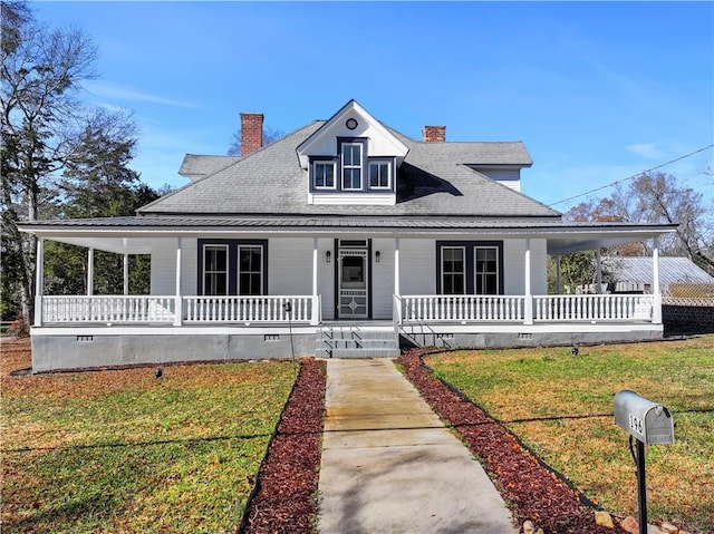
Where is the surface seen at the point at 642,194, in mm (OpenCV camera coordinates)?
(31739, -8074, 54281)

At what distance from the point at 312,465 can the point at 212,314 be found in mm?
9549

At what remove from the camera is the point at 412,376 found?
10016 mm

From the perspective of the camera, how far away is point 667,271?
37.9 meters

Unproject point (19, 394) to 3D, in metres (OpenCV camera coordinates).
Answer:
(-6.75, 2.54, 9.75)

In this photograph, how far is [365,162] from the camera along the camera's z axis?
16422mm

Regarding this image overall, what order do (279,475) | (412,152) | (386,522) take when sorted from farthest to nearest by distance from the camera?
(412,152)
(279,475)
(386,522)

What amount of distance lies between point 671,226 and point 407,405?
35.7 ft

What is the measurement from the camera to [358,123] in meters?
16.2

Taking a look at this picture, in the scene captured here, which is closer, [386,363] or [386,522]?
[386,522]

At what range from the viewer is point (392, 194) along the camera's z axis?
1653cm

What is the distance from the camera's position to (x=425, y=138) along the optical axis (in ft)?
73.7

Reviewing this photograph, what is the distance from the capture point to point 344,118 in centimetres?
1614

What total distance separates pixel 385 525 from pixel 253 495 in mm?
1281

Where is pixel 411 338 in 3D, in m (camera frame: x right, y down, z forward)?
(1.53, 2.02, 13.76)

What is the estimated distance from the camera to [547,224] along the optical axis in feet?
47.9

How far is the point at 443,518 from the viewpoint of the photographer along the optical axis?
387 cm

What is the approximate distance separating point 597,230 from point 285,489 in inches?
486

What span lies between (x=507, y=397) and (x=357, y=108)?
11.1 m

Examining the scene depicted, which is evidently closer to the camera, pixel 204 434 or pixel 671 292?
pixel 204 434

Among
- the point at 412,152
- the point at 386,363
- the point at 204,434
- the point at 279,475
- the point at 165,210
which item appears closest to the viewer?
the point at 279,475

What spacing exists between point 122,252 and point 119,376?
8.57 metres
